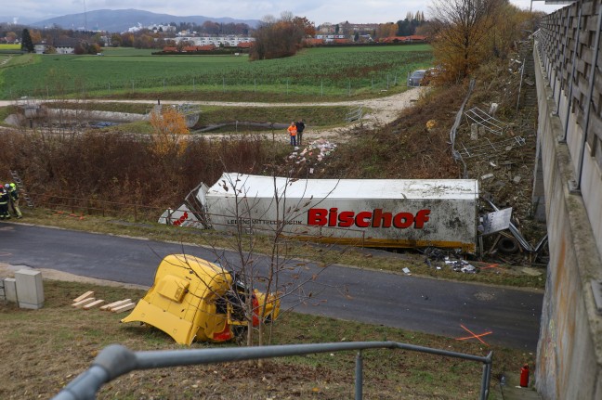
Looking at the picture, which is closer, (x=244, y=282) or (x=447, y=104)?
(x=244, y=282)

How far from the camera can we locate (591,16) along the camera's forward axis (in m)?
6.28

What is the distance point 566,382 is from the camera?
4.82 m

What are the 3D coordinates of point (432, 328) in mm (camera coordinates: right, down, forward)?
(3403, 3319, 14062)

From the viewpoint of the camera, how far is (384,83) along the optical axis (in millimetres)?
61531

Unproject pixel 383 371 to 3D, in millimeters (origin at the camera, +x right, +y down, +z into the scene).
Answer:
(1706, 3567, 11273)

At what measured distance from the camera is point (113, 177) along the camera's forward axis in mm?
31938

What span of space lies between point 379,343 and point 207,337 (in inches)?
314

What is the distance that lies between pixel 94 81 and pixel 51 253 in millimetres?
64451

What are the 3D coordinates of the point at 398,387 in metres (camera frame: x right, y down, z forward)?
(1.72, 3.32, 9.60)

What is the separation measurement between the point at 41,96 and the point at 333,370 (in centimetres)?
5588

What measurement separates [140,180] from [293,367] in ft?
78.1

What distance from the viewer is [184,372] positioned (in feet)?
28.2

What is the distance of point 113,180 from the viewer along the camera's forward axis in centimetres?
3139

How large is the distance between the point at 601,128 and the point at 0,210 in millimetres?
24446

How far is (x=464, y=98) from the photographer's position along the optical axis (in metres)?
33.8

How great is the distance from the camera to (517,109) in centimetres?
2944

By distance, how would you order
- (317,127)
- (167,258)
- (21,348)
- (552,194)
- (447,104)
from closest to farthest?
(552,194) → (21,348) → (167,258) → (447,104) → (317,127)

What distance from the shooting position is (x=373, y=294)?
16141 mm

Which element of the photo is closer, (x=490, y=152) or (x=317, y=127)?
(x=490, y=152)

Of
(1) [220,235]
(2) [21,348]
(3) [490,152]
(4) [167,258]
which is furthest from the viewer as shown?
(3) [490,152]

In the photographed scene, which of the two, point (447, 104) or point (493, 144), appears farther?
point (447, 104)

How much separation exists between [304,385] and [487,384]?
2883 mm
